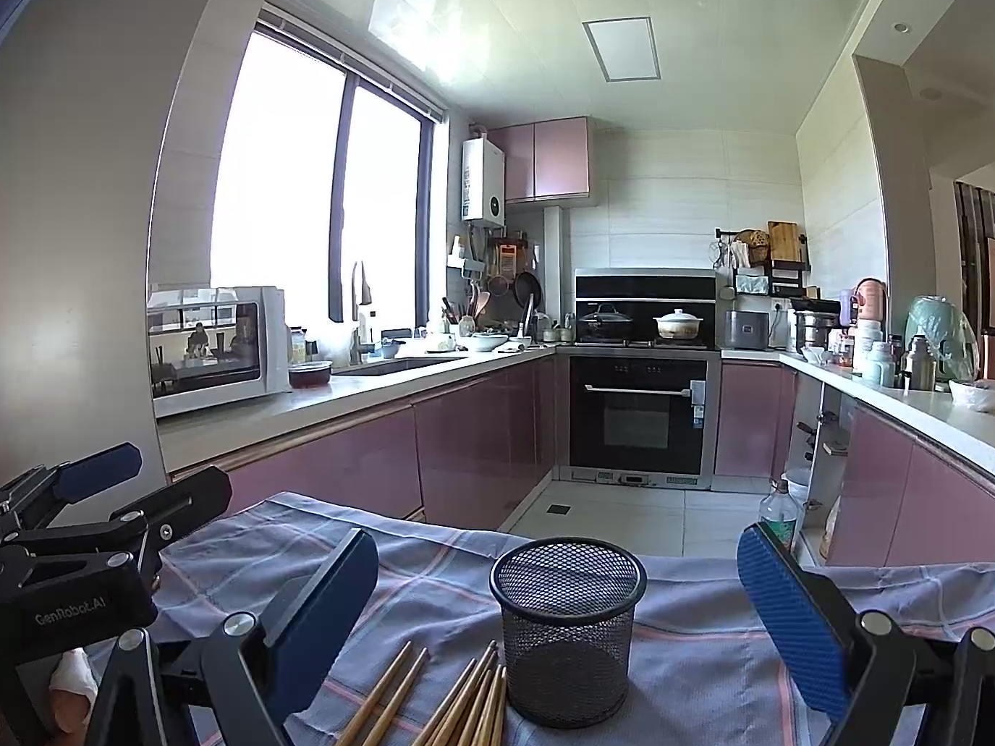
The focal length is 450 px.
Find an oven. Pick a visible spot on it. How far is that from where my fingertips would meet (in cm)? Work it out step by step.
Where the fingertips would meet: pixel (559, 531), depth ~ 12.9 cm
Oven: pixel (643, 409), depth ~ 239.8 cm
Forward = object depth - fingertip depth = 239.8 - 12.9 = 226.9 cm
Right of the fingertips ~ 47.9 cm
Down from the fingertips ~ -3.6 cm
Total distance = sqrt(forward**2 + right**2 + down**2) = sqrt(226.9**2 + 47.9**2 + (-3.6)**2) = 231.9 cm
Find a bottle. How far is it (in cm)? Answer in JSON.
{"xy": [779, 510], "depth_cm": 159.4}
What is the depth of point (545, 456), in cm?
244.1
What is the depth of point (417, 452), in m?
1.199
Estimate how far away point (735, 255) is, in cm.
252.4
